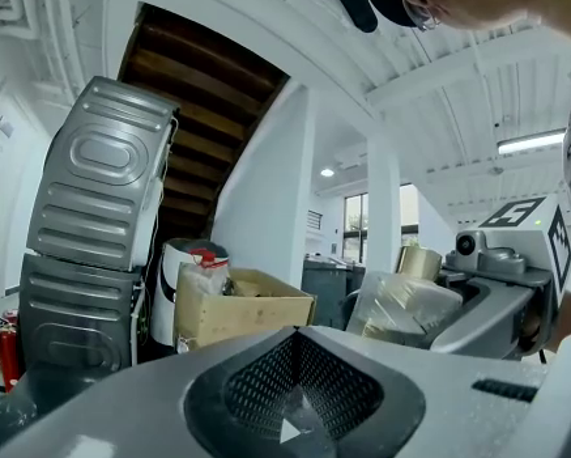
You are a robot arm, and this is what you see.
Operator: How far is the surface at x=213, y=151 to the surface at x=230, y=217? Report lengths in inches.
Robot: My estimate is 28.4 inches.
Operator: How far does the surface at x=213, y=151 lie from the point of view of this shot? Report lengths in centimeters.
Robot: 182.6 centimeters or so.
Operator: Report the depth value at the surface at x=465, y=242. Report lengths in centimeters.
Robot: Depth: 13.4 centimeters.
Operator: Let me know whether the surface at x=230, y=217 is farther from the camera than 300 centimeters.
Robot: Nope.
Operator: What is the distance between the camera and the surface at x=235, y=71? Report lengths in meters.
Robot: 1.321 meters or so.
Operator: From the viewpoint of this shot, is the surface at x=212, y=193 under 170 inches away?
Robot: Yep.
